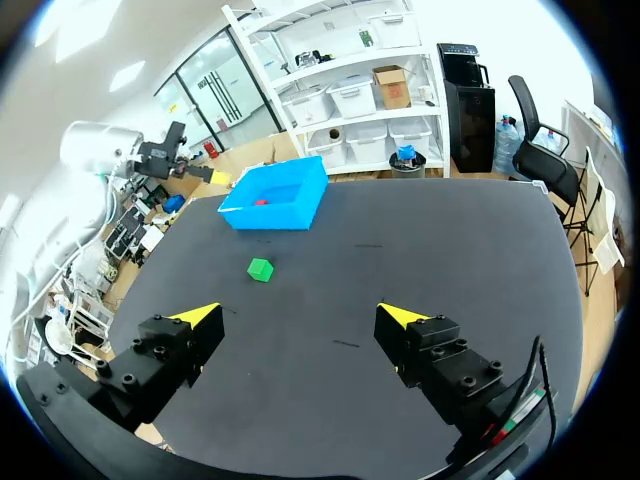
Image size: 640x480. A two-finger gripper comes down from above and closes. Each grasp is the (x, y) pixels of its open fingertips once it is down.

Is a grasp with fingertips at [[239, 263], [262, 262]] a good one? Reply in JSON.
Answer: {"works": false, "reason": "finger_hits_object"}

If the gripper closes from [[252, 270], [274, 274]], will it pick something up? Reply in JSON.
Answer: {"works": true}

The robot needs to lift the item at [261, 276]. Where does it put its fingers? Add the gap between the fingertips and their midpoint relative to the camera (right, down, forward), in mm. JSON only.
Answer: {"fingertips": [[251, 288], [266, 256]], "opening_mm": 71, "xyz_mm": [-90, 71, 378]}

